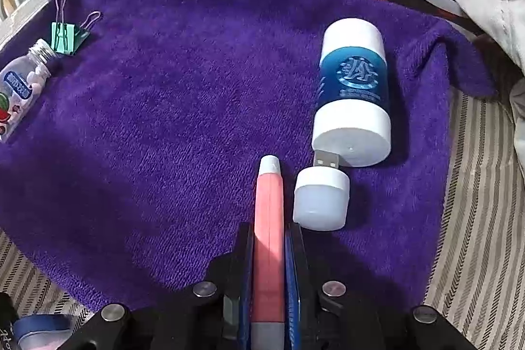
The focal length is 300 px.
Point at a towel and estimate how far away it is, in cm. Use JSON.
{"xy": [167, 118], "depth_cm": 16.1}
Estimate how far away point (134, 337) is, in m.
0.064
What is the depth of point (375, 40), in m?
0.140
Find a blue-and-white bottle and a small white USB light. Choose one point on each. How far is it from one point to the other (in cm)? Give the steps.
Blue-and-white bottle: at (354, 89), depth ≈ 12.2 cm
Small white USB light: at (321, 199), depth ≈ 11.5 cm
Difference across the image ≈ 4.9 cm
Depth difference = 12.2 − 11.5 = 0.7 cm
Total distance = √(difference across the image² + depth difference²) = √(4.9² + 0.7²) = 4.9 cm
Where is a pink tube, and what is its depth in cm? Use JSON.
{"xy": [269, 214], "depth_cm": 11.9}
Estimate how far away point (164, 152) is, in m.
0.151
